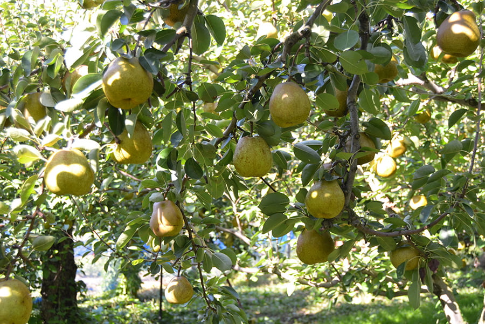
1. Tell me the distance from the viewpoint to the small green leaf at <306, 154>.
Its depth is about 134.1 centimetres.
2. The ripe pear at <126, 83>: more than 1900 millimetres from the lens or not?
No.
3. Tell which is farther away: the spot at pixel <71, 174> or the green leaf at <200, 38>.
The farther one is the green leaf at <200, 38>.
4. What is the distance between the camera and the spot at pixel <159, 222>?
Close to 136.8 centimetres.
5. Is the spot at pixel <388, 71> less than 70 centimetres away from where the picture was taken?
No.
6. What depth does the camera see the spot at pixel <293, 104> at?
Depth: 121.0 centimetres.
